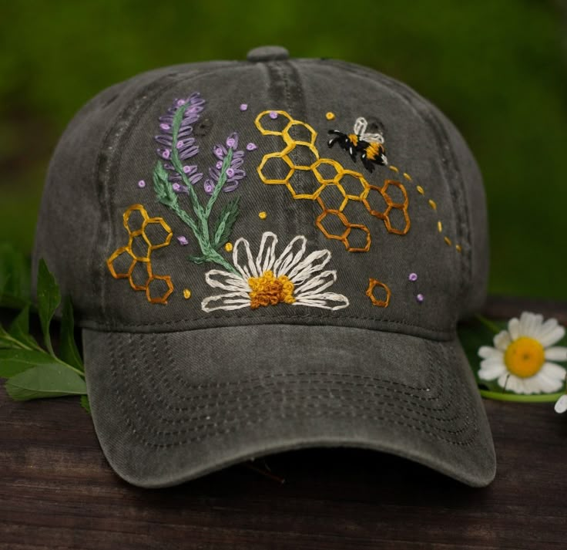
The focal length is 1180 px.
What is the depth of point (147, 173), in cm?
48.3
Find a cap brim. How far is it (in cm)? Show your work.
Location: (280, 399)
Opposite edges: (89, 396), (481, 405)
Size in pixels = √((481 - 89)² + (405 - 396)²) = 392 px
Physical size ≈ 14.8 cm
Depth = focal length × physical size / size in pixels = 1180 × 14.8 / 392 = 44.6 cm
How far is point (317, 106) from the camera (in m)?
0.492
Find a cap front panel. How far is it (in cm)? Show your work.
Location: (281, 206)
Opposite edges: (112, 203), (451, 209)
Size in pixels = √((451 - 112)² + (209 - 203)²) = 339 px
Physical size ≈ 13.7 cm
Depth = focal length × physical size / size in pixels = 1180 × 13.7 / 339 = 47.7 cm
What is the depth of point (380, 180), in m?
0.484
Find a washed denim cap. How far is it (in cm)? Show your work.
Location: (271, 268)
Opposite edges: (55, 151), (484, 410)
Size in pixels = √((484 - 55)² + (410 - 151)²) = 501 px
Physical size ≈ 20.1 cm
Depth = focal length × physical size / size in pixels = 1180 × 20.1 / 501 = 47.3 cm
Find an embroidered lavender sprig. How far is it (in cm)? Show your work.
Location: (187, 185)
Opposite edges: (172, 108), (226, 268)
Size in pixels = √((226 - 172)² + (268 - 108)²) = 169 px
Physical size ≈ 6.8 cm
Depth = focal length × physical size / size in pixels = 1180 × 6.8 / 169 = 47.5 cm
